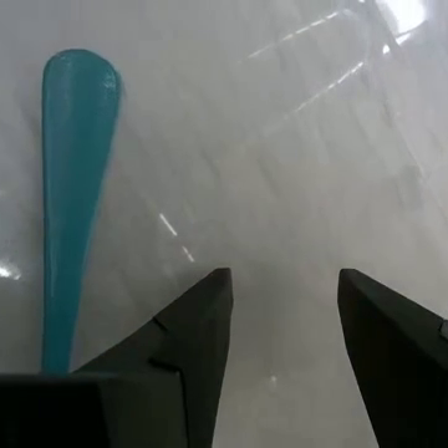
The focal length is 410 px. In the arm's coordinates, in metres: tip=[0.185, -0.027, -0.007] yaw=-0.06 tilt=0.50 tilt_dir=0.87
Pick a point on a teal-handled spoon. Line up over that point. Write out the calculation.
Teal-handled spoon: pixel (72, 187)
Spot straight below the gripper: (278, 285)
Offset right in the picture ≈ -0.057 m
Offset up in the picture ≈ 0.026 m
Picture right, in the arm's axes = (cos(yaw), sin(yaw)) = (cos(-0.06), sin(-0.06)) = (0.998, -0.060)
Picture up, in the arm's axes = (-sin(yaw), cos(yaw)) = (0.060, 0.998)
Move = offset right × picture right + offset up × picture up = -0.057 × (0.998, -0.060) + 0.026 × (0.060, 0.998) = (-0.055, 0.029) m
Target = tip + move = (0.185, -0.027) + (-0.055, 0.029) = (0.130, 0.002) m
Length of the move = √((-0.055)² + 0.029²) = 0.062 m
Lined up before moving (within 0.02 m)? 0.062 ≥ 0.02, so no
